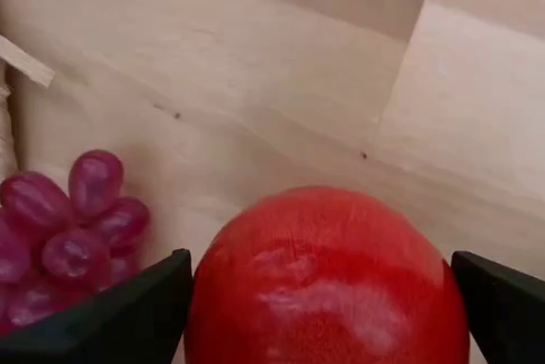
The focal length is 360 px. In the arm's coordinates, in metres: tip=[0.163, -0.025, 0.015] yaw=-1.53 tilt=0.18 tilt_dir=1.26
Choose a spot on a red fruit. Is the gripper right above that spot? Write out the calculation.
Red fruit: at (323, 295)
Spot straight below the gripper: (327, 263)
Offset right in the picture ≈ 0.001 m
Offset up in the picture ≈ 0.009 m (measured in the arm's xy plane; from this camera angle, the point appears below the landing spot)
Picture right, in the arm's axes = (cos(yaw), sin(yaw)) = (cos(-1.53), sin(-1.53)) = (0.041, -0.999)
Picture up, in the arm's axes = (-sin(yaw), cos(yaw)) = (0.999, 0.041)
Move = offset right × picture right + offset up × picture up = 0.001 × (0.041, -0.999) + 0.009 × (0.999, 0.041) = (0.009, -0.001) m
Goal = tip + move = (0.163, -0.025) + (0.009, -0.001) = (0.172, -0.026) m
Distance to move = √(0.009² + (-0.001)²) = 0.009 m
Lined up (within 0.02 m)? 0.009 < 0.02, so yes
